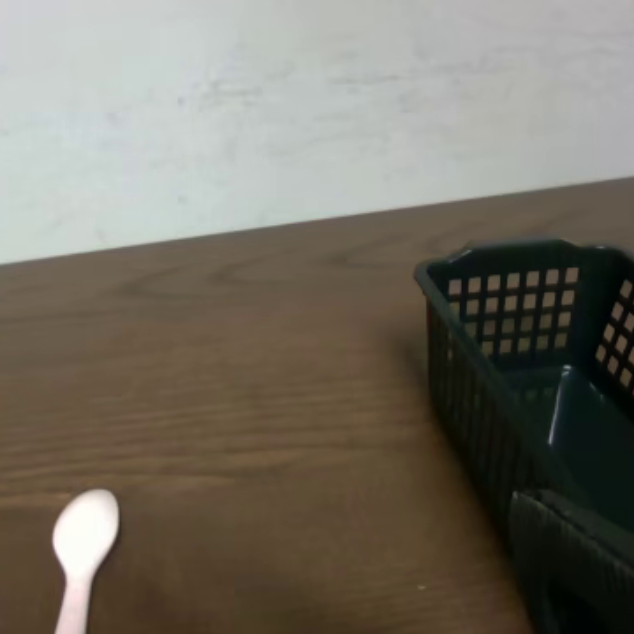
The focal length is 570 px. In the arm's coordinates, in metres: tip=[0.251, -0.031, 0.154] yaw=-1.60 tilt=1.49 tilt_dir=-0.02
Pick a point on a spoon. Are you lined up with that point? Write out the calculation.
Spoon: pixel (85, 539)
Spot straight below the gripper: below the image
Error right in the image ≈ -0.090 m
Error up in the image ≈ 0.123 m
Image right, in the arm's axes = (cos(yaw), sin(yaw)) = (cos(-1.60), sin(-1.60)) = (-0.029, -1.000)
Image up, in the arm's axes = (-sin(yaw), cos(yaw)) = (1.000, -0.029)
Move = error right × image right + error up × image up = -0.090 × (-0.029, -1.000) + 0.123 × (1.000, -0.029) = (0.126, 0.086) m
Goal = tip + move = (0.251, -0.031) + (0.126, 0.086) = (0.377, 0.055) m
Length of the move = √(0.126² + 0.086²) = 0.153 m
Lined up (within 0.02 m)? 0.153 ≥ 0.02, so no
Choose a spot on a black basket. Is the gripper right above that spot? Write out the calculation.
Black basket: pixel (499, 405)
Spot straight below the gripper: below the image
Error right in the image ≈ 0.106 m
Error up in the image ≈ 0.127 m
Image right, in the arm's axes = (cos(yaw), sin(yaw)) = (cos(-1.60), sin(-1.60)) = (-0.029, -1.000)
Image up, in the arm's axes = (-sin(yaw), cos(yaw)) = (1.000, -0.029)
Move = error right × image right + error up × image up = 0.106 × (-0.029, -1.000) + 0.127 × (1.000, -0.029) = (0.124, -0.110) m
Goal = tip + move = (0.251, -0.031) + (0.124, -0.110) = (0.375, -0.141) m
Length of the move = √(0.124² + (-0.110)²) = 0.166 m
Lined up (within 0.02 m)? 0.166 ≥ 0.02, so no
